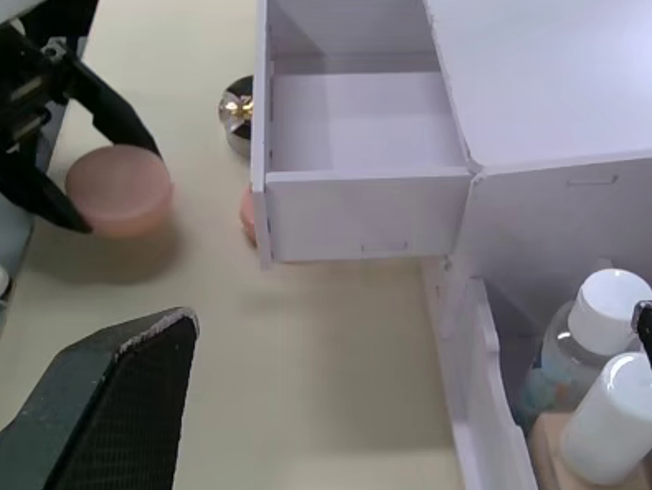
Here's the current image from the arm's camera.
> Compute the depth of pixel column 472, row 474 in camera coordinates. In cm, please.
26.5 centimetres
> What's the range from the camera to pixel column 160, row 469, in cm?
8.4 centimetres
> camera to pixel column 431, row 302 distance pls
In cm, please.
32.9 centimetres
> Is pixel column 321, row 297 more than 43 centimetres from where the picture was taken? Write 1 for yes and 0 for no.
0
